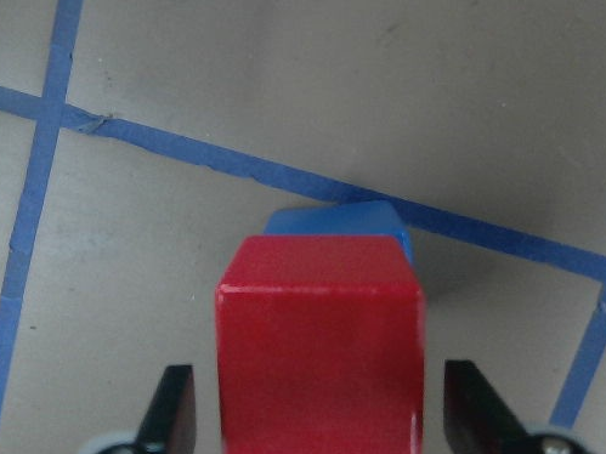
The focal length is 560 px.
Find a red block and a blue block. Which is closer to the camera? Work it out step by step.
Red block: at (321, 347), depth ≈ 13.4 cm
Blue block: at (341, 223), depth ≈ 19.2 cm
Depths: 13.4 < 19.2
Closer: red block
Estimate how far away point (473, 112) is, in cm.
21.7
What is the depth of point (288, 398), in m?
0.14
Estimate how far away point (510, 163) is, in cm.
21.8
